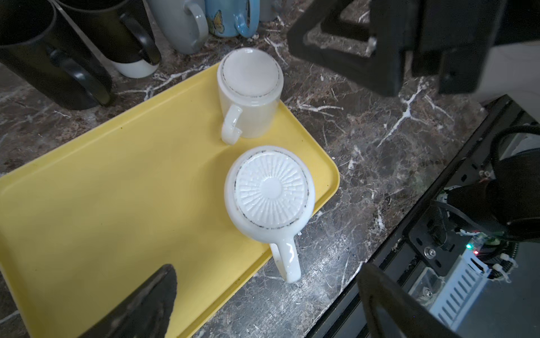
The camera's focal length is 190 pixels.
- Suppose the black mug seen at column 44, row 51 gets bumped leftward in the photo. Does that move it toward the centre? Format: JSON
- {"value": "no"}
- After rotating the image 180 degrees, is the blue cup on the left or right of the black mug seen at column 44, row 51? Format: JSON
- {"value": "left"}
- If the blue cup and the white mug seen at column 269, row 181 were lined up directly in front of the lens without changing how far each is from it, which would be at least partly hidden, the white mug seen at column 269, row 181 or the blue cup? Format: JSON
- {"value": "the blue cup"}
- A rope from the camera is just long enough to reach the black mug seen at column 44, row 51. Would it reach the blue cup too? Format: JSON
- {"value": "no"}
